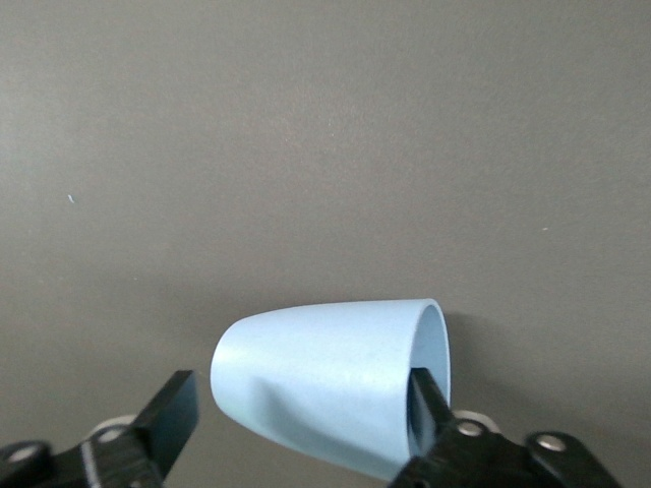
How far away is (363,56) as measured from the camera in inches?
8.79

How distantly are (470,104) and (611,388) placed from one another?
15.2 cm

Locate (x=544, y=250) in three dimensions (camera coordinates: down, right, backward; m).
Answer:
(0.001, 0.105, -0.190)

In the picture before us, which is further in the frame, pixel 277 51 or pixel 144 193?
pixel 144 193

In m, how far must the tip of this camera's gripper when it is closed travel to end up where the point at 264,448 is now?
0.111

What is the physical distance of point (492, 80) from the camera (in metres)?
0.198

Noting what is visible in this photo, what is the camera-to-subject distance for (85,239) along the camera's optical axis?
30.8 centimetres

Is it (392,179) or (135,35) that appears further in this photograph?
(135,35)

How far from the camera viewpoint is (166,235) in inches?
10.94

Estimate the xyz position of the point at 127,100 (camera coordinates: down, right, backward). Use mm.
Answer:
(-111, -150, -291)

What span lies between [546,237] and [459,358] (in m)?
0.075

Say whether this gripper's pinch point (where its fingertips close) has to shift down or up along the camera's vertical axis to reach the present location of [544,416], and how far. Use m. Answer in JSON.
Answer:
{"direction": "down", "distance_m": 0.019}

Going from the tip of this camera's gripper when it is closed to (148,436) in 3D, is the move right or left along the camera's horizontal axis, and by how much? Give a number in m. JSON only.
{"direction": "left", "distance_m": 0.043}

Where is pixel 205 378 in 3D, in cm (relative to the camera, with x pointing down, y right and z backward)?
(8.8, -8.3, -26.6)

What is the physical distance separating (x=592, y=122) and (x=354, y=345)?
0.151m

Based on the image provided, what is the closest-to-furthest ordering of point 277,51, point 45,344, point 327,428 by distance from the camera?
point 327,428 < point 277,51 < point 45,344

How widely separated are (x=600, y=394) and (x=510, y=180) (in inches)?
4.29

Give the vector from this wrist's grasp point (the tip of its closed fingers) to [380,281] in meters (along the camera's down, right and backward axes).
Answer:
(-0.044, 0.039, -0.056)

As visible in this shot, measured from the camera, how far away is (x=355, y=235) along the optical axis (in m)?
0.226

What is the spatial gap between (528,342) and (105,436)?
181 mm

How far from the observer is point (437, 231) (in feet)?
0.684

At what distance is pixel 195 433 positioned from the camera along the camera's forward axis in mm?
269

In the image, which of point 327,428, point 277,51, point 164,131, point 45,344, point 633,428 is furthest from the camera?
point 45,344

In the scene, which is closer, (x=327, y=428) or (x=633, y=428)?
(x=327, y=428)

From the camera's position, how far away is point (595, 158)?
0.182 m

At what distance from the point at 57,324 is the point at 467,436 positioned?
339mm

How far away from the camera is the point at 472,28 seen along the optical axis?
0.201 m
